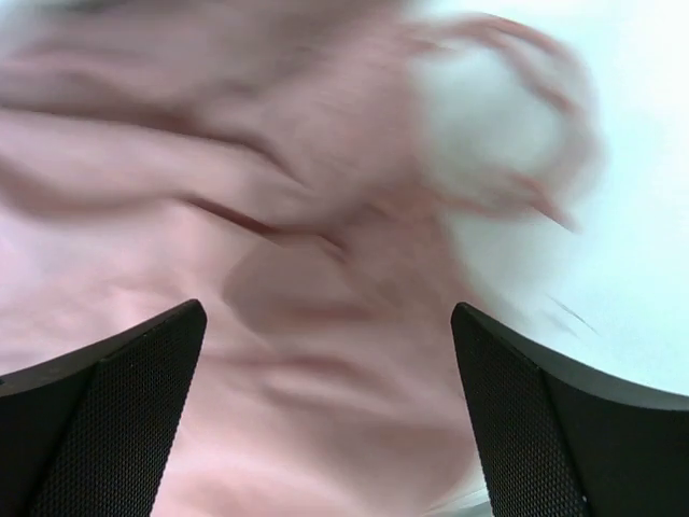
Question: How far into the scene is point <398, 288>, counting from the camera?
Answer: Relative to the camera, point <398, 288> sits at a depth of 9.1 inches.

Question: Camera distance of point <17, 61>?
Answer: Looking through the camera, point <17, 61> is about 7.1 inches away.

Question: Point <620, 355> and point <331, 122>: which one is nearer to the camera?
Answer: For point <620, 355> versus point <331, 122>, closer to the camera is point <331, 122>.

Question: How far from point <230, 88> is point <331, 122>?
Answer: Between point <331, 122> and point <230, 88>, the distance is 1.8 inches.

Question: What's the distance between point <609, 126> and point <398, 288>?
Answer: The segment joining point <609, 126> and point <398, 288> has a length of 5.0 inches.

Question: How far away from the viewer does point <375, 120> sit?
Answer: Point <375, 120> appears at a camera distance of 7.5 inches.

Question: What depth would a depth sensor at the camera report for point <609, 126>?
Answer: From the look of it, point <609, 126> is 7.5 inches from the camera.

